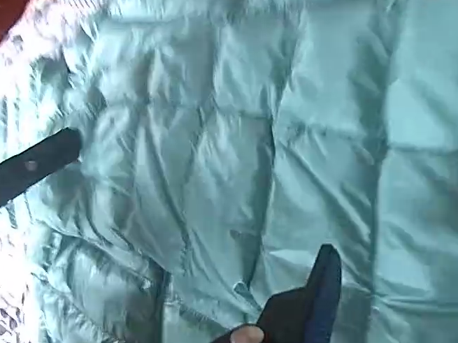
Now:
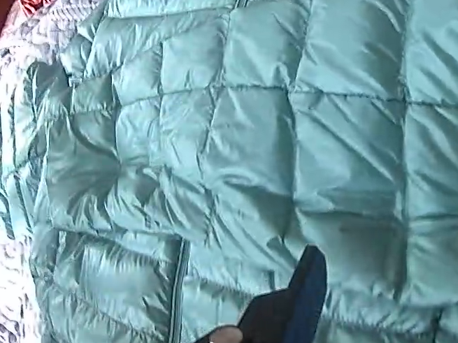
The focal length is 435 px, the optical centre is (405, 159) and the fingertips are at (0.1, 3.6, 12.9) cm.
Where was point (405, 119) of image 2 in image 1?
[383, 163]
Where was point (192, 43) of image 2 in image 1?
[184, 55]
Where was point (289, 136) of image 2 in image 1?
[267, 171]
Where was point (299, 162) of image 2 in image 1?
[273, 201]
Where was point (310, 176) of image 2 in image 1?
[282, 217]
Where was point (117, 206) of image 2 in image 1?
[101, 221]
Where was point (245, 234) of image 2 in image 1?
[215, 272]
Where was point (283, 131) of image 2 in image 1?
[262, 164]
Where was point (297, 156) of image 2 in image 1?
[272, 193]
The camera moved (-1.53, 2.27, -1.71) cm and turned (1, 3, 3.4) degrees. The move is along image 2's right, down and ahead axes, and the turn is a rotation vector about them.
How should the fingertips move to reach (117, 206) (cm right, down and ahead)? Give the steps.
In image 1: (101, 221)
Lens distortion: too large to triangulate
Depth by eye ≈ 24.2 cm
Right of the camera ≈ -19.2 cm
Down from the camera ≈ 3.2 cm
From the fingertips = (right, down, depth) − fingertips = (-19.2, 3.2, 24.2) − (0.1, 3.6, 12.9) = (-19.3, -0.4, 11.3) cm
Between the fingers? no
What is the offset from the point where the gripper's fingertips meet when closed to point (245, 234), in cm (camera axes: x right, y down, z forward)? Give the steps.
In image 1: (215, 272)
Lens distortion: too large to triangulate
Depth by eye ≈ 19.1 cm
Right of the camera ≈ -7.5 cm
Down from the camera ≈ 3.5 cm
From the fingertips = (right, down, depth) − fingertips = (-7.5, 3.5, 19.1) − (0.1, 3.6, 12.9) = (-7.6, -0.1, 6.2) cm
Between the fingers? no
